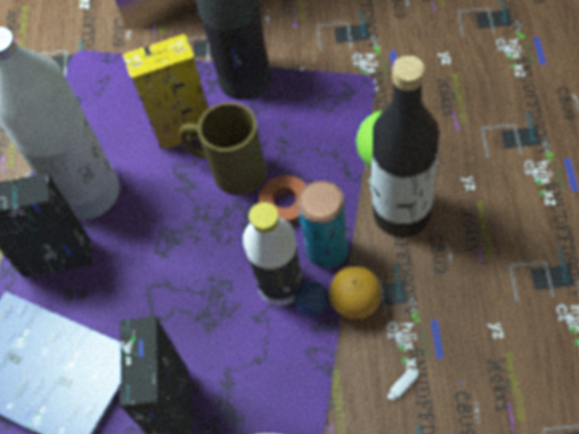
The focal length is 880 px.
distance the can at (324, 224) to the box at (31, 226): 338mm
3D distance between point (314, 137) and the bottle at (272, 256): 278mm
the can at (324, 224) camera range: 998mm
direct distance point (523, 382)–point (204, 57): 641mm
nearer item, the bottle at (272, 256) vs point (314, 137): the bottle at (272, 256)
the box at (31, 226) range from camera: 1033mm
